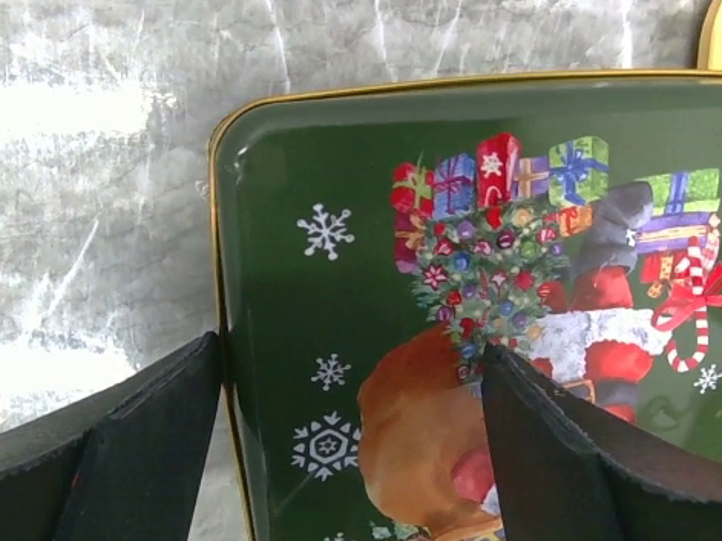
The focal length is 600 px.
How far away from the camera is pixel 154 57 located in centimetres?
17.5

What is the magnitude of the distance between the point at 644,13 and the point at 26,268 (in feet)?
0.724

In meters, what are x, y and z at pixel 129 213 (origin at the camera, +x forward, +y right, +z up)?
(0.183, -0.070, 0.017)

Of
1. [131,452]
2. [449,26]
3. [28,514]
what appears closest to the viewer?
[28,514]

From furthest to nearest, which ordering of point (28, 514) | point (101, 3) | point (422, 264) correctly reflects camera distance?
point (101, 3) > point (422, 264) > point (28, 514)

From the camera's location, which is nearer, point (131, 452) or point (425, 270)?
point (131, 452)

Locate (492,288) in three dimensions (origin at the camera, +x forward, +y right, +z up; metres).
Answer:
(0.144, 0.032, -0.004)

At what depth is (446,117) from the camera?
0.427ft

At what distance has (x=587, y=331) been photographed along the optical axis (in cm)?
15.5

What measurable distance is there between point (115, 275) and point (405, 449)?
10.3 centimetres

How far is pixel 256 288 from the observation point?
133 millimetres

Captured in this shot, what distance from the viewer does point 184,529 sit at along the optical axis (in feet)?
0.404

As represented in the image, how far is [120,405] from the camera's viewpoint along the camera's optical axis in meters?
0.099

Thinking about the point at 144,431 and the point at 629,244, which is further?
the point at 629,244

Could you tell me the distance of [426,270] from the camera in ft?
0.456

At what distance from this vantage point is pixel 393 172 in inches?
5.16

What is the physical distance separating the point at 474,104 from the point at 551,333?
6.1cm

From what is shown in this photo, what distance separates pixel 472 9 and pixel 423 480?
146 millimetres

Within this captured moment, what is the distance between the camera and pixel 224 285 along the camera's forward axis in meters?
0.137

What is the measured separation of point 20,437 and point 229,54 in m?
0.129

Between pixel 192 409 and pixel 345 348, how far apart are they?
0.120 feet

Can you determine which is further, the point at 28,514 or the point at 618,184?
the point at 618,184

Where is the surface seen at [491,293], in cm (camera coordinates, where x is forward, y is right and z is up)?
(14.4, 3.1, -0.6)
